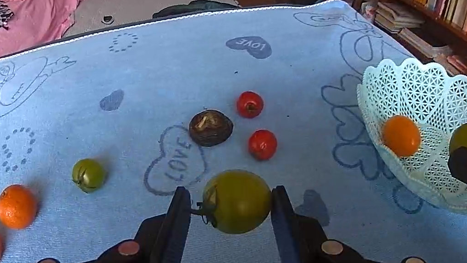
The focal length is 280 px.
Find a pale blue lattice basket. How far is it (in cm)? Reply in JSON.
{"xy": [440, 102], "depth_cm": 28.0}
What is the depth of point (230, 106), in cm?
31.1
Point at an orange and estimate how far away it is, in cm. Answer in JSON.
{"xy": [399, 135], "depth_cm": 23.5}
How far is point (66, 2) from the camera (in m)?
1.551
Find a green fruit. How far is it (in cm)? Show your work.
Location: (237, 199)
Edge pixels: (203, 201), (270, 201)
Apparent size = 270 - 203 = 67 px
Physical size ≈ 2.7 cm
Distance = focal length · physical size / apparent size = 280 · 2.7 / 67 = 11.3 cm
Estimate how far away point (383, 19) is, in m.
1.530
